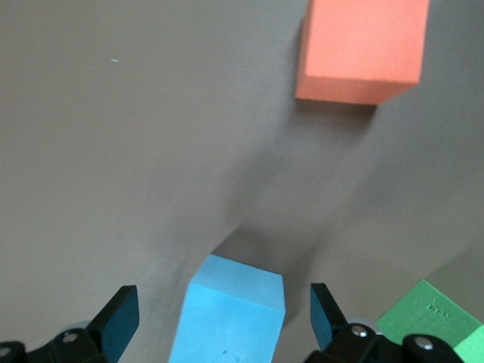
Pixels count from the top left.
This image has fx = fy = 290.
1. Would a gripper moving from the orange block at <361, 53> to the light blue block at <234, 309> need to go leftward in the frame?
yes
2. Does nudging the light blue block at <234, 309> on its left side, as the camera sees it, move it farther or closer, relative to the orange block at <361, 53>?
closer
